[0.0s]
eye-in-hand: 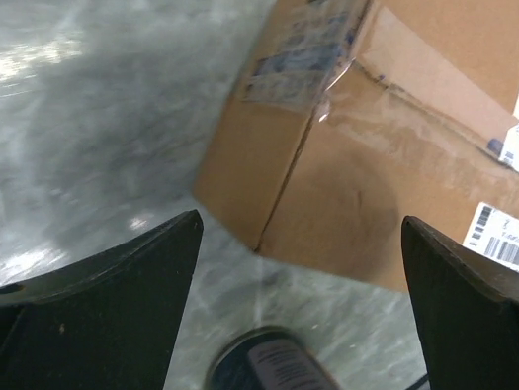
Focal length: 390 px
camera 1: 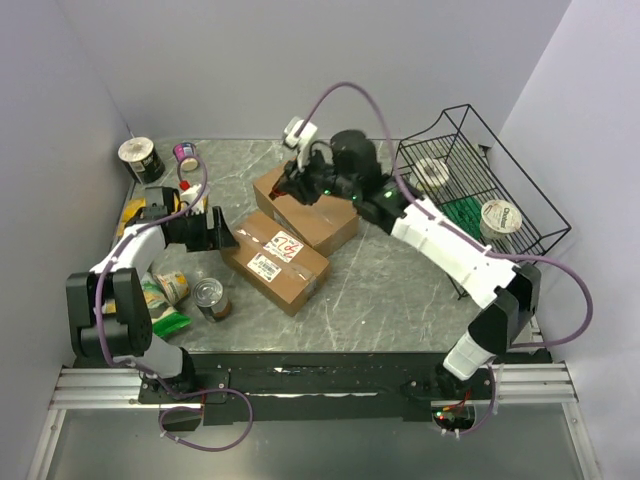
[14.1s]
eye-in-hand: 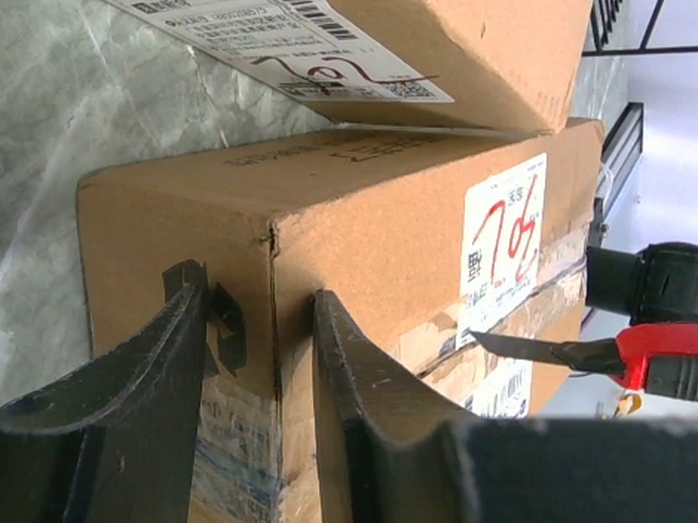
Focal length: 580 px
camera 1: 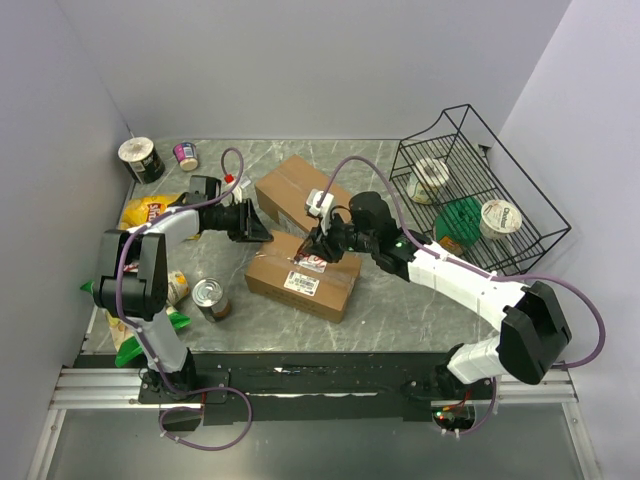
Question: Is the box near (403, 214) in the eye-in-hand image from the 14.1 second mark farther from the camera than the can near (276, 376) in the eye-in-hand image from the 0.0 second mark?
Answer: no

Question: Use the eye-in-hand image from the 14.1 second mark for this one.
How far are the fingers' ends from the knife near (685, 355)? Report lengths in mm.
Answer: 136 millimeters

